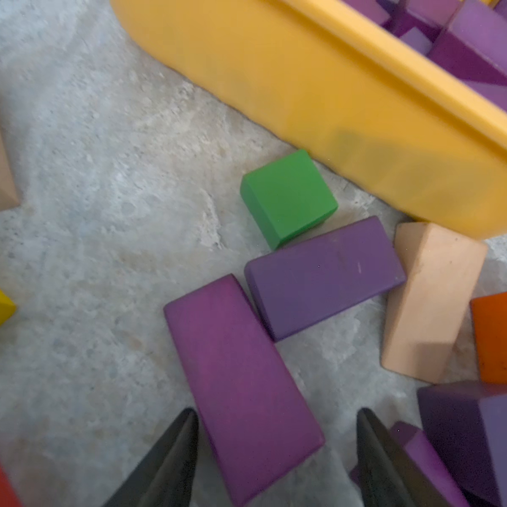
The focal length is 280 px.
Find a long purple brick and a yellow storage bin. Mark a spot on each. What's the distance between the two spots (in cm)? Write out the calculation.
Long purple brick: pixel (260, 425), depth ≈ 8.7 cm
Yellow storage bin: pixel (319, 76), depth ≈ 9.1 cm
Gap across the image ≈ 10.4 cm
Depth gap = 9.1 - 8.7 = 0.4 cm
Total distance = √(gap across the image² + depth gap²) = √(10.4² + 0.4²) = 10.4 cm
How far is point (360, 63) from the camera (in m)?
0.08
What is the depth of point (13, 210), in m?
0.10
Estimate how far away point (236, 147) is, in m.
0.13
